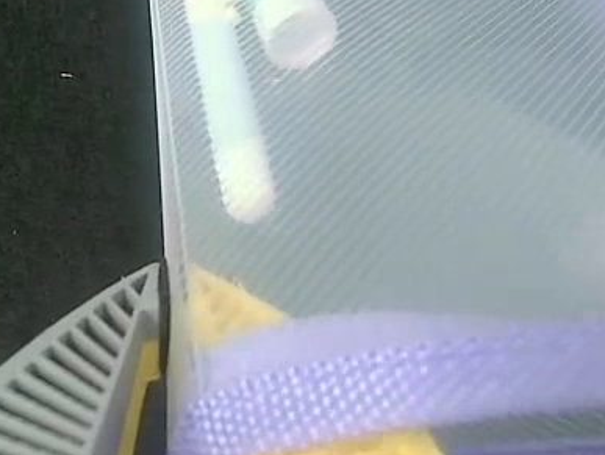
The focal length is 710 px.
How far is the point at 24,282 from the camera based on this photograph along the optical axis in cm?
25.8

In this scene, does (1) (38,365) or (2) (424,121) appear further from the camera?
(2) (424,121)

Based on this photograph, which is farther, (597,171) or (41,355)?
(597,171)

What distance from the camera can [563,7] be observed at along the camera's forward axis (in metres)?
0.223

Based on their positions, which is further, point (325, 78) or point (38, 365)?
point (325, 78)

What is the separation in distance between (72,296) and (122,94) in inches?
3.04

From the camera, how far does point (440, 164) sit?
191 millimetres

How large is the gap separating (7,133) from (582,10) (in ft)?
0.643

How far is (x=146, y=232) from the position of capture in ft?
0.849

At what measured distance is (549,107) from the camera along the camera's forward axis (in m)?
0.206

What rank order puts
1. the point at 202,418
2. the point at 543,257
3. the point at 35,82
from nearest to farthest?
1. the point at 202,418
2. the point at 543,257
3. the point at 35,82

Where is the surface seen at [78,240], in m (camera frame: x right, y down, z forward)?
(-0.082, 0.005, 0.257)

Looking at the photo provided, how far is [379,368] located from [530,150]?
127 mm

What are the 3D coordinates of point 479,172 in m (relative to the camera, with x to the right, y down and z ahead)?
(0.046, -0.015, 0.192)

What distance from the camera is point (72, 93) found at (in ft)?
0.807

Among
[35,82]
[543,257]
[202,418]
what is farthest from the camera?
[35,82]

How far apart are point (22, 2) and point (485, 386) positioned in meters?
0.213

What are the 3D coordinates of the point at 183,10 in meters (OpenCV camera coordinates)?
(-0.034, -0.063, 0.201)

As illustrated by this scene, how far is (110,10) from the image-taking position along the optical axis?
24.1 cm

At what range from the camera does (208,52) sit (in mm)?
195

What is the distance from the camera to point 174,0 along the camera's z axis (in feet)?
0.663

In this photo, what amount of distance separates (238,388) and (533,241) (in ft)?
0.387
